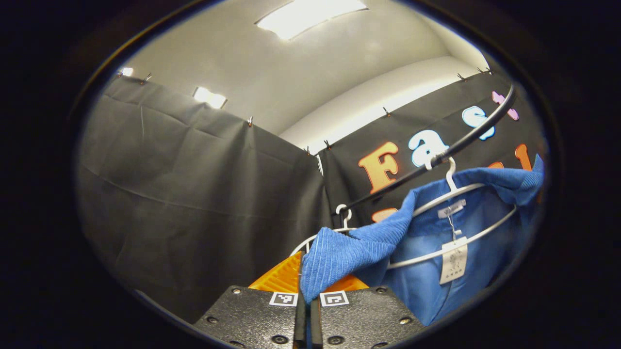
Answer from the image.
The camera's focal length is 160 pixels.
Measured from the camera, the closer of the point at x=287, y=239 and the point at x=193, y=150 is the point at x=193, y=150.
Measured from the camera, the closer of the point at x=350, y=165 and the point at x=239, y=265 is the point at x=239, y=265.
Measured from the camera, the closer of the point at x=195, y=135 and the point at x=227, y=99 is the point at x=195, y=135.
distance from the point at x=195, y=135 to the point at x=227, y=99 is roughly 155 centimetres
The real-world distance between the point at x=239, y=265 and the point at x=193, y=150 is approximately 56 centimetres.
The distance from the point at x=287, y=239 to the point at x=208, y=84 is 209 centimetres.
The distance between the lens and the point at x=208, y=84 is 127 centimetres.
